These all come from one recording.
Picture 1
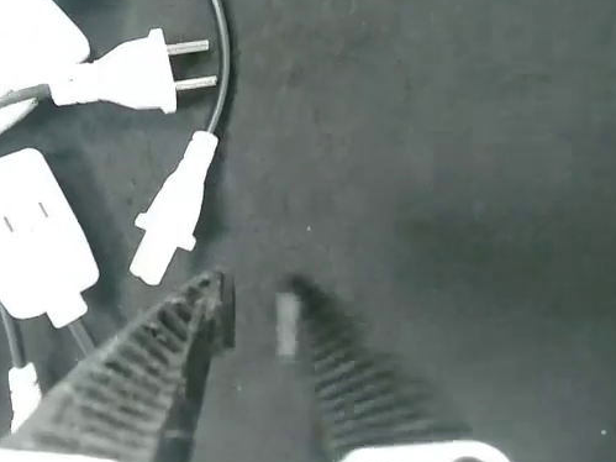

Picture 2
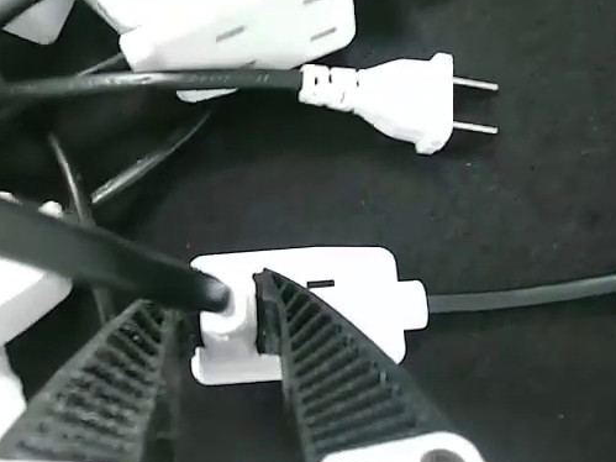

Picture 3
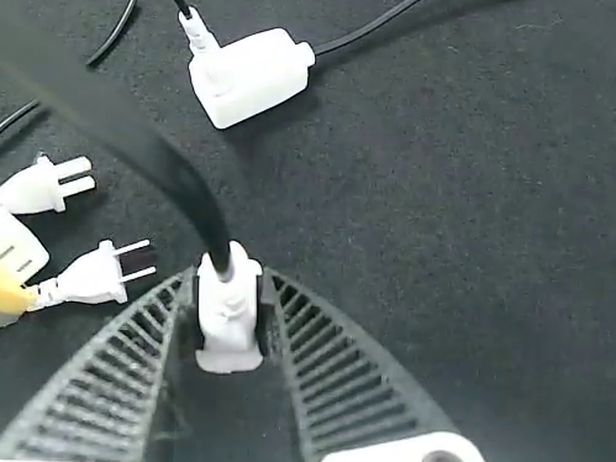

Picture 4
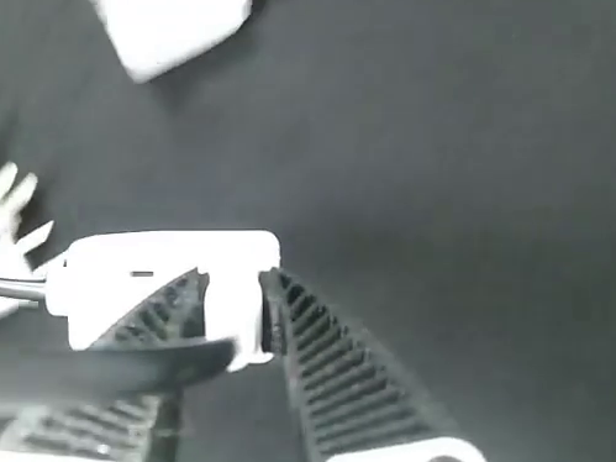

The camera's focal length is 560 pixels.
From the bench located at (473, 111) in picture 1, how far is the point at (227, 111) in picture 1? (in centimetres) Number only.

8.2

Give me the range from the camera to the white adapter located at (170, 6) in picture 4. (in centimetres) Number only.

19.9

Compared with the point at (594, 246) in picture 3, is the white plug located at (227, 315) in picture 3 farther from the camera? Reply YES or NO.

NO

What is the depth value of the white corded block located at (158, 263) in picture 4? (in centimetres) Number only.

13.1

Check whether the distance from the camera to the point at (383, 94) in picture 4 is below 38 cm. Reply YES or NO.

YES

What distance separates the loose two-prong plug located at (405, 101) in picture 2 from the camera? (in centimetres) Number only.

13.8

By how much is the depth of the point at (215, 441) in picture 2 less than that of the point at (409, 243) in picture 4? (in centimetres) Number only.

8.0

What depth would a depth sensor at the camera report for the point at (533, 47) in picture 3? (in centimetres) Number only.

26.8

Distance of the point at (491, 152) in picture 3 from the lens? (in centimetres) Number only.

24.4

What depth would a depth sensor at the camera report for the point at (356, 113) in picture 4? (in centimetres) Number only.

22.3

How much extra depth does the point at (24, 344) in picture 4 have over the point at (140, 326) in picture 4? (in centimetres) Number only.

10.0

